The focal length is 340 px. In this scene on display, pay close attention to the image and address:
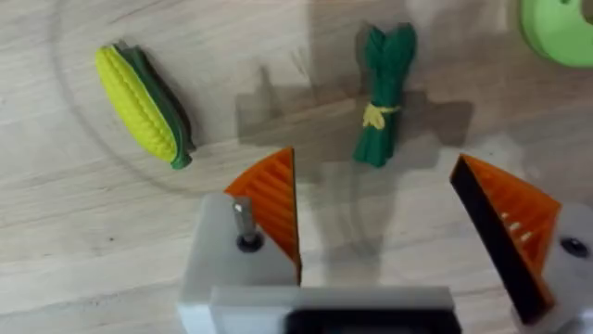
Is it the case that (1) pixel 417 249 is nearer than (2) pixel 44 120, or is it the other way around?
(2) pixel 44 120

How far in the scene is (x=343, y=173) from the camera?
10.69 inches

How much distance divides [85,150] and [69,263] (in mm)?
112

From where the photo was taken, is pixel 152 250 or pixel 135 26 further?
pixel 152 250

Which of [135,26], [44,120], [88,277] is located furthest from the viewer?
[88,277]

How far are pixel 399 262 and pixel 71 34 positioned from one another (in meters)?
0.311

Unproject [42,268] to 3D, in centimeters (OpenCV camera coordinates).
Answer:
(-22.5, 8.7, 30.1)

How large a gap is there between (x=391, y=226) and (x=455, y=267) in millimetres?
76

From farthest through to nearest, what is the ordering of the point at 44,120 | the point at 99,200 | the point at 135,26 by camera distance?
the point at 99,200 > the point at 44,120 > the point at 135,26

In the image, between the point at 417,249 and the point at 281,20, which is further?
the point at 417,249

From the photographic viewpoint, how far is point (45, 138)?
0.842ft

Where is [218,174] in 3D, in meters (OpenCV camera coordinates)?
(-0.061, 0.004, 0.270)

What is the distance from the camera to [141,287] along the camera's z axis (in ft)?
1.017

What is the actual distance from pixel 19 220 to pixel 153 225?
111 millimetres

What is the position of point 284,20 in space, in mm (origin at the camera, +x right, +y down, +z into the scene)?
(-6, -102, 230)

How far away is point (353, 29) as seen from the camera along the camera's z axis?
232mm

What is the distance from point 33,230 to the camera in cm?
28.8

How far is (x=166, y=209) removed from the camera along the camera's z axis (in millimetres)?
282

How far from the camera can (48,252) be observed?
29.6 centimetres

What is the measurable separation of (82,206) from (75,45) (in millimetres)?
127

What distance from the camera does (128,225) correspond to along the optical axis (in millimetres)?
288

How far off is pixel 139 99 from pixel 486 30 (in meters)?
0.239

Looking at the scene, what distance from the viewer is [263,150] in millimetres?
264
